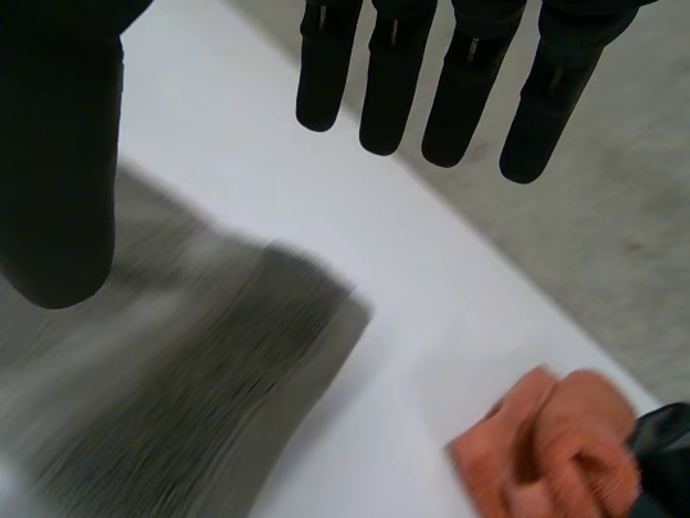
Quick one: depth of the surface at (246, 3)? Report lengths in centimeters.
69.7 cm

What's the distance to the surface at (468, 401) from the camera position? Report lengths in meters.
0.361 m

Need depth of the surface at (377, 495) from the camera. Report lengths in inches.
10.3 in

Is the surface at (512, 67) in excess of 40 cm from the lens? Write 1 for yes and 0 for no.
1

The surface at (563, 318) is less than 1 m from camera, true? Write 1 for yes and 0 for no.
1

